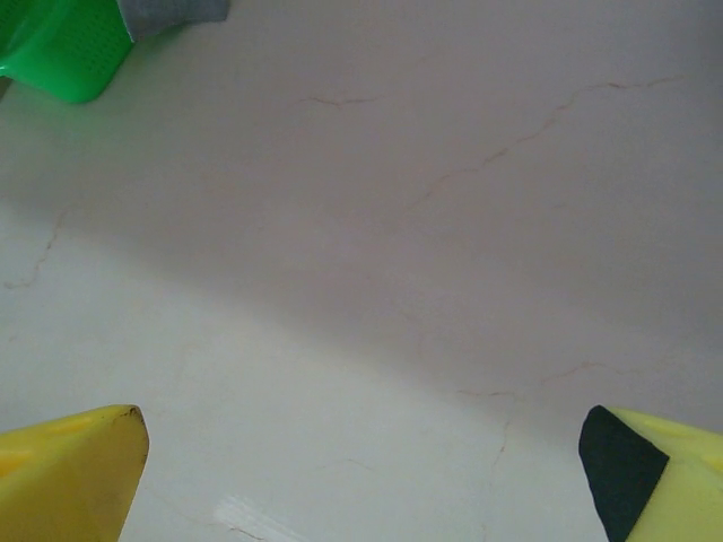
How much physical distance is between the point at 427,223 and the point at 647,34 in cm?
22.1

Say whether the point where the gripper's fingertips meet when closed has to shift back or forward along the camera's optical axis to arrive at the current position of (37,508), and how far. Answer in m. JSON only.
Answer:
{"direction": "back", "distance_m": 0.029}

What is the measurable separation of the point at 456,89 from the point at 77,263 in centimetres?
38.9

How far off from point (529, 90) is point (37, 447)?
37.6cm

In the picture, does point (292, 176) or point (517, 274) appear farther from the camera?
point (292, 176)

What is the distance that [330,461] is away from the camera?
310mm

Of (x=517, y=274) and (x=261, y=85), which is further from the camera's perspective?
(x=261, y=85)

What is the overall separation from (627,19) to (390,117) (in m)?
0.198

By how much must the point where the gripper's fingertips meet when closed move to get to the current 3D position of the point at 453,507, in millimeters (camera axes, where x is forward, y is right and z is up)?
(186, 59, -117)

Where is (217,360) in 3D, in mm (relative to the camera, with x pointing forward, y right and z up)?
(356, -114, -72)

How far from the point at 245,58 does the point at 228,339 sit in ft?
0.934

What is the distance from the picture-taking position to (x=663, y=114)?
1.034 feet

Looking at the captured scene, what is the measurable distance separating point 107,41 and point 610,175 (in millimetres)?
497

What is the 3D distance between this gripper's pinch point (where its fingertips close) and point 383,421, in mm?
225

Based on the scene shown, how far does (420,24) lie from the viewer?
39.8cm

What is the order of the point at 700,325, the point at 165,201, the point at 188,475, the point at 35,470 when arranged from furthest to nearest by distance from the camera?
the point at 165,201
the point at 188,475
the point at 700,325
the point at 35,470

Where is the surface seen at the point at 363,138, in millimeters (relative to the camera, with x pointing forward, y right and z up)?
(379, 3, 114)

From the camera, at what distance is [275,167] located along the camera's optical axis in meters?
0.396

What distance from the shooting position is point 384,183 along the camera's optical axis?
361 millimetres

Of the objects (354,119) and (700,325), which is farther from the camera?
(354,119)

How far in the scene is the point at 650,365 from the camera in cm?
27.3

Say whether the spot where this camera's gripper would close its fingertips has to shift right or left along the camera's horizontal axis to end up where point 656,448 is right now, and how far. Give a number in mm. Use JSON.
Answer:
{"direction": "right", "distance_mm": 48}

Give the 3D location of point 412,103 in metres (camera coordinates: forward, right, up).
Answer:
(0.376, 0.045, 0.143)

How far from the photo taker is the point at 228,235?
38.8 centimetres

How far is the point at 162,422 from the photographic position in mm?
355

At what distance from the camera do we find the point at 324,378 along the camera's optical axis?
1.074 feet

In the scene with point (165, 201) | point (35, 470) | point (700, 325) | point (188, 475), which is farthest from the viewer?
point (165, 201)
